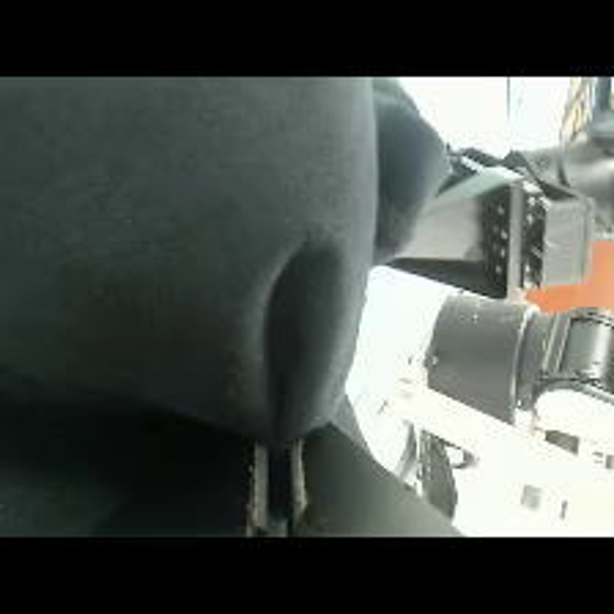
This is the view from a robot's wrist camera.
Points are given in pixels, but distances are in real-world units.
**For the log: distance between the spot at (502, 111) and the spot at (368, 428)?**
It's about 40.8 centimeters.

**For the log: distance between the spot at (382, 396) and the spot at (442, 486)?**
It's about 13.2 centimeters.

**For the log: distance between the spot at (363, 393) and the spot at (439, 121)?**
It's about 23.0 centimeters.

**How far is the spot at (363, 393) from me, looking through this camera?**
About 46.2 centimeters from the camera.

**how far away is the spot at (439, 121) from the camera in this shot**
The depth is 52.7 centimeters.

**Which is further off, the spot at (464, 418) or the spot at (502, 111)?**
Looks like the spot at (502, 111).

**What's the range from the camera to the spot at (442, 486)?**
Approximately 56.9 centimeters.

